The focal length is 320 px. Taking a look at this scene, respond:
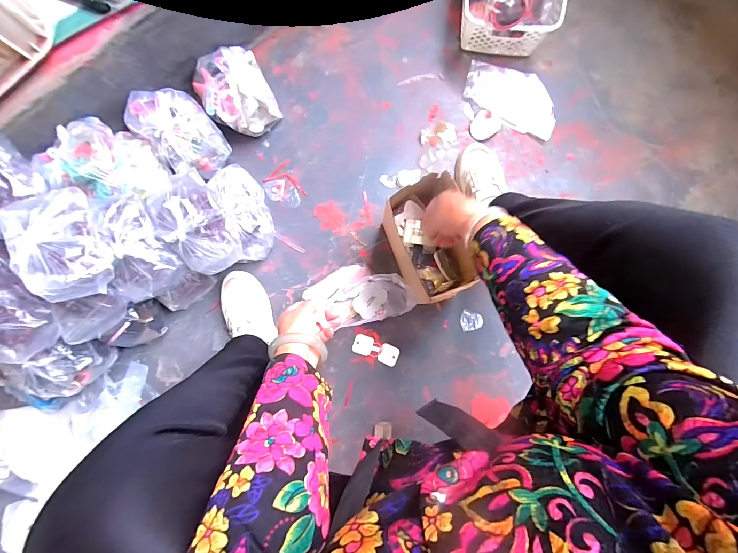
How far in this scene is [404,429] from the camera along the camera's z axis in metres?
0.665

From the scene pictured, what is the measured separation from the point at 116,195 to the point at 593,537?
0.747 metres

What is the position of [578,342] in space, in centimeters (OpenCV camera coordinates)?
(17.4, 5.5, 27.0)

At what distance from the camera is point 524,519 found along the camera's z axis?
163 millimetres

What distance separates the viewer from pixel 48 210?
0.477 meters

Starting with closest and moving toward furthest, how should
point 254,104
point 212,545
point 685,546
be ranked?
point 685,546 → point 212,545 → point 254,104

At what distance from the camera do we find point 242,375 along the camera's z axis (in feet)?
1.638

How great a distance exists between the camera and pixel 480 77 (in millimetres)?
729

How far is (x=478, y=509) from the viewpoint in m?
0.178

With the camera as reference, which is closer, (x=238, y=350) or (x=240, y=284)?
(x=238, y=350)

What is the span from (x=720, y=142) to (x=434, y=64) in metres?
0.652

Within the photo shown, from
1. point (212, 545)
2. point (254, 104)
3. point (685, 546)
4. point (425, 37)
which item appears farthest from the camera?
point (425, 37)

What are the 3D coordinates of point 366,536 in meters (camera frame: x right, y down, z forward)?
(-0.001, 0.159, 0.198)

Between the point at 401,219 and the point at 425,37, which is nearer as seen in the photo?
the point at 401,219

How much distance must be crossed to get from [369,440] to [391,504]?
0.175m

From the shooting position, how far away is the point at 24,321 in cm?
50.0

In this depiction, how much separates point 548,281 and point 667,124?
71.9cm

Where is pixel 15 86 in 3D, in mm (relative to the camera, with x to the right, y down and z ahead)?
(-578, -311, 530)

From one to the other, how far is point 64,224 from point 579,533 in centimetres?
65.5

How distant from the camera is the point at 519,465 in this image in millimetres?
192

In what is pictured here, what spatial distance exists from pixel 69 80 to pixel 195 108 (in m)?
0.187

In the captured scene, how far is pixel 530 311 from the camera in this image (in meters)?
0.311
